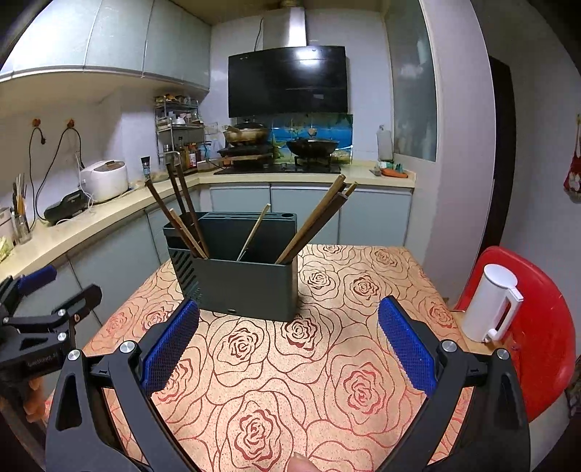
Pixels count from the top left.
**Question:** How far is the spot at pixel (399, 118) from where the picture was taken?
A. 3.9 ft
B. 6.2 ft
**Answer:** A.

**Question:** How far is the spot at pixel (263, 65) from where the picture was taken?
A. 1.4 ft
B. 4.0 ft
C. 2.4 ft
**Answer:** B.

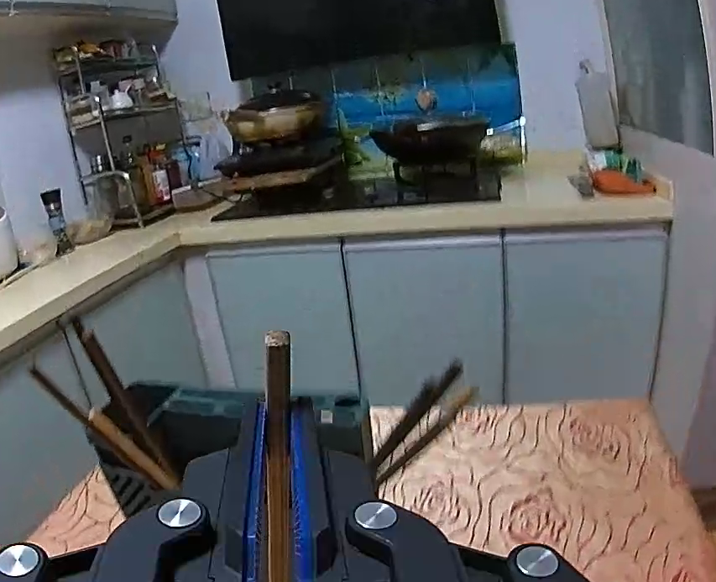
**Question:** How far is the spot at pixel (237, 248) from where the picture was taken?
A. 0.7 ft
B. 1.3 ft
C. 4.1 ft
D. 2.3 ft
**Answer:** C.

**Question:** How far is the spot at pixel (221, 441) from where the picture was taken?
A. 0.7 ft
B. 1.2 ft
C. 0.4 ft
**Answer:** B.

